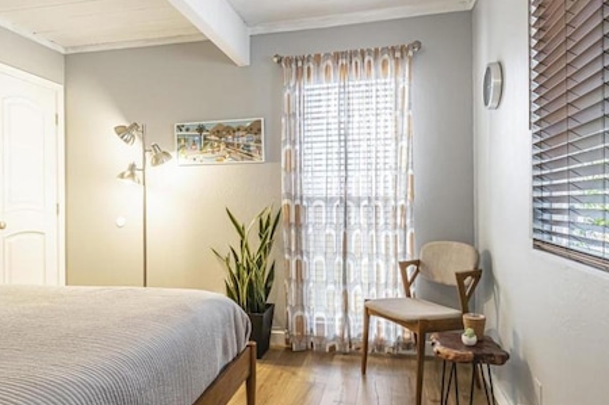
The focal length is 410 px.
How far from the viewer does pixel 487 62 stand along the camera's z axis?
8.20 feet

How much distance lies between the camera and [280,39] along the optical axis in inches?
125

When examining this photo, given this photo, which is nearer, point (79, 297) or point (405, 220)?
point (79, 297)

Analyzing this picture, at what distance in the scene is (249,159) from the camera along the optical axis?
3217mm

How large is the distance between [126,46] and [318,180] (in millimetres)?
1998

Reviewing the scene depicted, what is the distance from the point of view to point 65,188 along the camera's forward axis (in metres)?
3.49

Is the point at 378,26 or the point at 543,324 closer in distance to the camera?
the point at 543,324

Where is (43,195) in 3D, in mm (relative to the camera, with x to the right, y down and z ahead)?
(-2120, -57, 3290)

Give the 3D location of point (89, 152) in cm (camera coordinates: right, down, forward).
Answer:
(-184, -43, 347)

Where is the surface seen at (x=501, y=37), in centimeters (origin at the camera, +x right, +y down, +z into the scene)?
(104, -88, 222)

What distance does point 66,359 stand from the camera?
1117 millimetres

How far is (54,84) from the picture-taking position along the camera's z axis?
3.38 m

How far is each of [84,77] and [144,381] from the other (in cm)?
311

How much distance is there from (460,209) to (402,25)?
139 cm

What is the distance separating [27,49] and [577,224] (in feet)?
12.3

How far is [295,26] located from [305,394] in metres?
2.54

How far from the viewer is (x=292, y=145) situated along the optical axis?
3.08m

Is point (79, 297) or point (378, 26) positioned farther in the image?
point (378, 26)

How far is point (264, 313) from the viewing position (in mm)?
2993

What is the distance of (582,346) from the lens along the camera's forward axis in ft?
4.54

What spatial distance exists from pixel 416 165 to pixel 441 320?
113 cm
